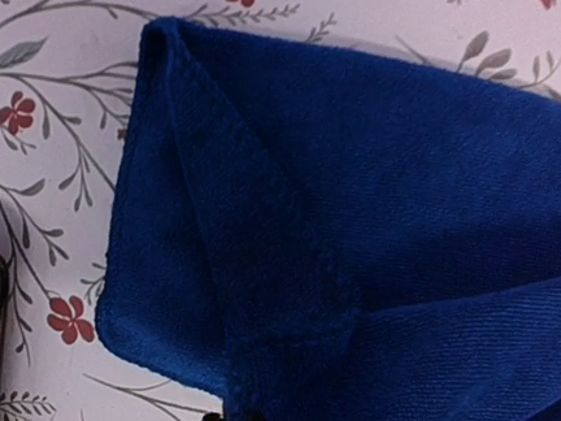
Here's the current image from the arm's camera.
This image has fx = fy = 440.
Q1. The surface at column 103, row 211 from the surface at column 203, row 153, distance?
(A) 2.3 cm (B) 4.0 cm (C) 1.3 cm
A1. B

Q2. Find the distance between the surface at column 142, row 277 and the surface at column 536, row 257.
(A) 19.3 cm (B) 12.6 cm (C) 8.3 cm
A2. B

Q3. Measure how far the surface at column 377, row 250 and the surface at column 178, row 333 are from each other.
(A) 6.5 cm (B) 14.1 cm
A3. A

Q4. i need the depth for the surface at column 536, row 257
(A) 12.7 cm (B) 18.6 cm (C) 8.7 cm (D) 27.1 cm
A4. A

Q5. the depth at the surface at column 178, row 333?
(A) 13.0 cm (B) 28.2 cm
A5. A

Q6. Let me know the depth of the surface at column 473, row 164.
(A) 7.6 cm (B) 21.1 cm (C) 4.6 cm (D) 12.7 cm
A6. D

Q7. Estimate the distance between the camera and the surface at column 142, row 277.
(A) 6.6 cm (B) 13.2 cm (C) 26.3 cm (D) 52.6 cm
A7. B

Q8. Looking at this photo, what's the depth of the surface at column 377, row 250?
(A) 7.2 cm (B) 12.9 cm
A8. B

